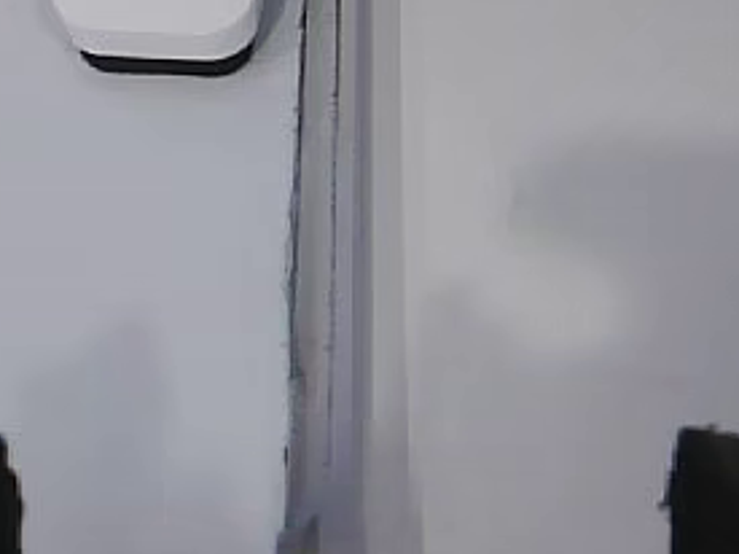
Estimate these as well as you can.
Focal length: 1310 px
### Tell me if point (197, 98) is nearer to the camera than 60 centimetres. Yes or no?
yes

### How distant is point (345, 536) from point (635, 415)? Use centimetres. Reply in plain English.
Straight-line distance, point (635, 415) to point (345, 536): 8.3 centimetres.

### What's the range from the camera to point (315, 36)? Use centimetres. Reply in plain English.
The distance from the camera to point (315, 36) is 41.3 centimetres.

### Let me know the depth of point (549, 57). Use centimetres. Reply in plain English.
Point (549, 57) appears at a camera distance of 41.1 centimetres.

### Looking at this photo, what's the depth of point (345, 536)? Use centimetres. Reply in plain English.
In this image, the depth of point (345, 536) is roughly 31.3 centimetres.

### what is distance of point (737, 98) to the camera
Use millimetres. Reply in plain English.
The depth of point (737, 98) is 400 millimetres.

